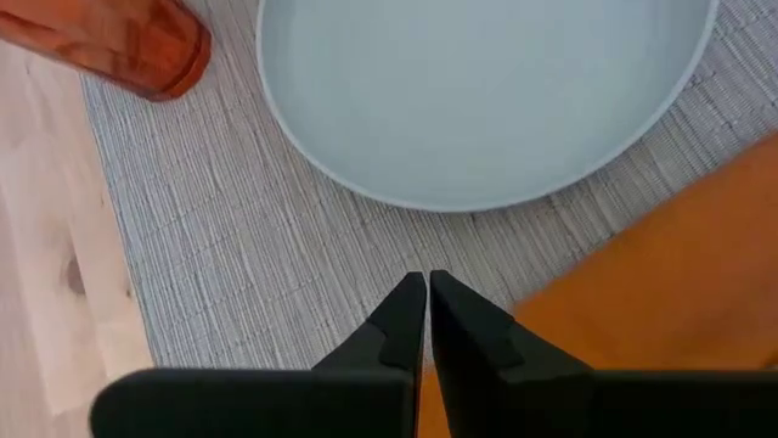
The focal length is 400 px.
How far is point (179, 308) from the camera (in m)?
0.218
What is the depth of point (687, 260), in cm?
14.6
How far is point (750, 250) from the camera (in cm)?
14.1
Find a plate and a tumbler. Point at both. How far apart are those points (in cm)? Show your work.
Plate: pixel (488, 99), depth ≈ 18.9 cm
Tumbler: pixel (116, 44), depth ≈ 19.3 cm
Gap in the image plane ≈ 18.5 cm
Depth gap = 19.3 − 18.9 = 0.4 cm
Total distance = √(gap in the image plane² + depth gap²) = √(18.5² + 0.4²) = 18.5 cm
